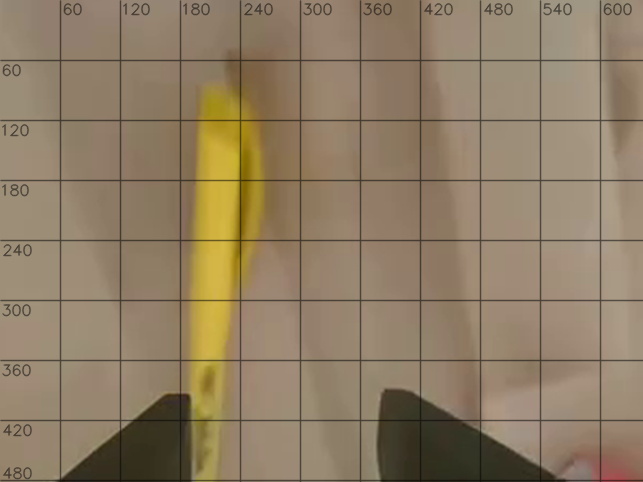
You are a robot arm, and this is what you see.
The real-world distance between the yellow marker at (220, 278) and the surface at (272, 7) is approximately 7 centimetres.
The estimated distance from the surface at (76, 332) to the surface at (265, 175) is 7 centimetres.
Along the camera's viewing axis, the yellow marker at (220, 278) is 18 centimetres out.
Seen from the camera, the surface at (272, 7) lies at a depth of 18 centimetres.
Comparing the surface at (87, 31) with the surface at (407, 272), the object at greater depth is the surface at (407, 272).
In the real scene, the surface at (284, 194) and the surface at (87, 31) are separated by 6 centimetres, point to point.
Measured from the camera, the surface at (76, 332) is 19 centimetres away.
